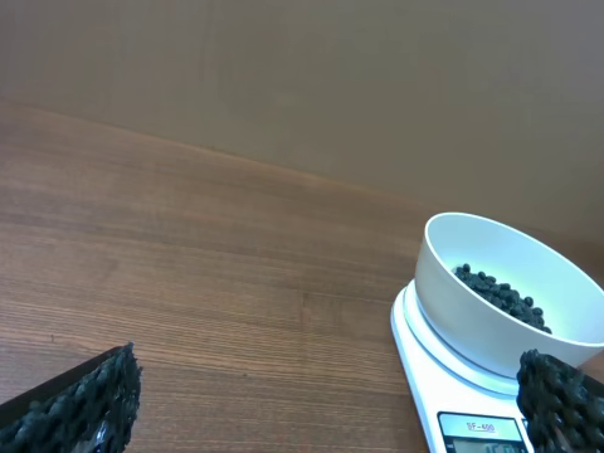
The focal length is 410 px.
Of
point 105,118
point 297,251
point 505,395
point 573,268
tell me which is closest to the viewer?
point 505,395

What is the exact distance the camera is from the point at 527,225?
0.697 meters

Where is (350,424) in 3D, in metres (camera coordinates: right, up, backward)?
(0.034, -0.138, -0.280)

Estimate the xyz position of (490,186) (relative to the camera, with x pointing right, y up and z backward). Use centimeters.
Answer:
(31.4, 6.6, -65.4)

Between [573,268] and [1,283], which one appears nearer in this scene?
[1,283]

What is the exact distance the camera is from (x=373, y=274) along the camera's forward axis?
441 millimetres

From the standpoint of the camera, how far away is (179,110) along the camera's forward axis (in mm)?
573

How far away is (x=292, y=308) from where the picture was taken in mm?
365

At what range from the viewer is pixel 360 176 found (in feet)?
2.087

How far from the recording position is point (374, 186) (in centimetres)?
64.6

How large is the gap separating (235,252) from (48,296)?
157 mm

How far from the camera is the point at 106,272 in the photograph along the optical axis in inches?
13.56

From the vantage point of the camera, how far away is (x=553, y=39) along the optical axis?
0.533 metres

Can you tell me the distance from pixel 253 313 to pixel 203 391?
3.31 inches

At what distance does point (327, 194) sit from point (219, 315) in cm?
29.1

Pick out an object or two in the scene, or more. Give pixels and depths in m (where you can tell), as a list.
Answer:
- scale (451,397): 0.292 m
- bowl (520,313)

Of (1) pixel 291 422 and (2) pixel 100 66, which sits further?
(2) pixel 100 66

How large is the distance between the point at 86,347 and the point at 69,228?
140 millimetres
